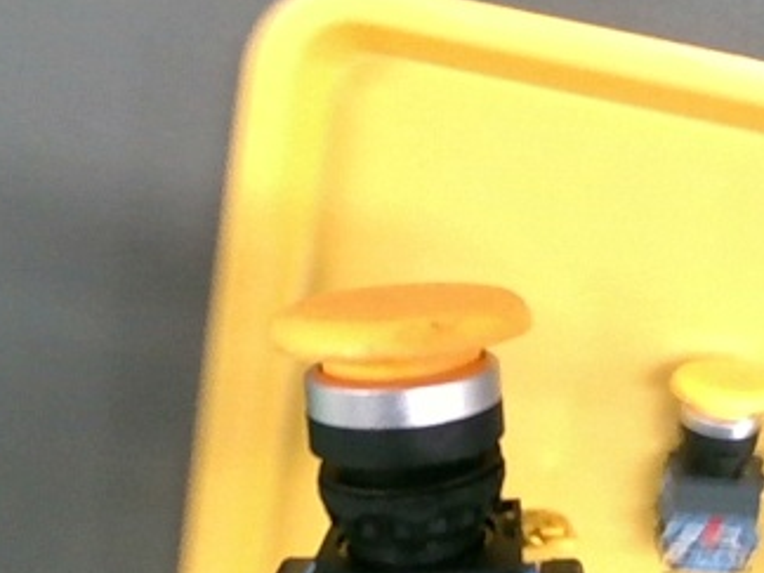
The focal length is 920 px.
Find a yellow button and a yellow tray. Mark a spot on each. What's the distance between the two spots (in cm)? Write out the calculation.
Yellow button: pixel (383, 333), depth ≈ 13.4 cm
Yellow tray: pixel (682, 201), depth ≈ 33.8 cm
Difference in the image plane ≈ 10.0 cm
Depth difference = 33.8 - 13.4 = 20.4 cm
Straight-line distance = √(difference in the image plane² + depth difference²) = √(10.0² + 20.4²) = 22.7 cm
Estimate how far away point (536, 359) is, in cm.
35.8
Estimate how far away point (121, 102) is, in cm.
34.8
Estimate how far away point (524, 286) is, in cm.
35.1
